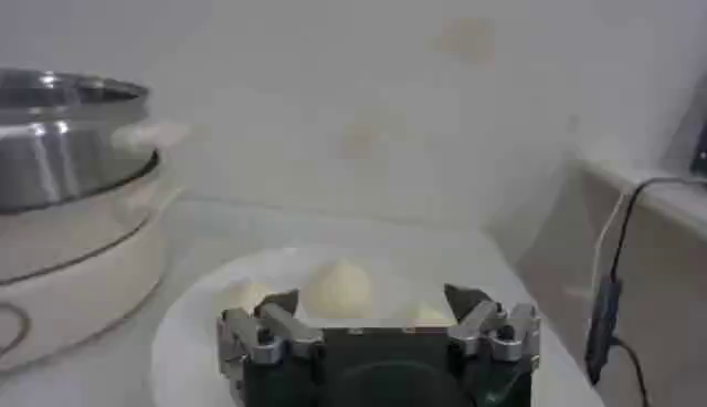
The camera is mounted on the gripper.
(1) Tell me the distance from the viewpoint to the point at (97, 112).
Solution: 30.4 centimeters
(2) Which sits closer to the camera, the point at (380, 139) or the point at (228, 260), in this frame?
Solution: The point at (228, 260)
(3) How far is the point at (97, 112) away from the point at (228, 260)?
Solution: 27.7 centimeters
